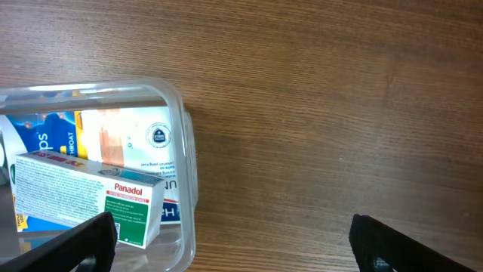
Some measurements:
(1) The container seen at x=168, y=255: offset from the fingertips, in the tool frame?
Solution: Left 0.051m, down 0.082m and forward 0.052m
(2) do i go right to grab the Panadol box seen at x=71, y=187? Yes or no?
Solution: No
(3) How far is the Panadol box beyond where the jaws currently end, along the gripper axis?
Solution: 0.080m
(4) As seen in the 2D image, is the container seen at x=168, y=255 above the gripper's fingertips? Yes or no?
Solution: No
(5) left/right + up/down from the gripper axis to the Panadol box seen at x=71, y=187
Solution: Left 0.129m and down 0.043m
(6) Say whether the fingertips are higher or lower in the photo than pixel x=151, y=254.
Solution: Higher
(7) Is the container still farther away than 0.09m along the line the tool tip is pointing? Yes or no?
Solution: No
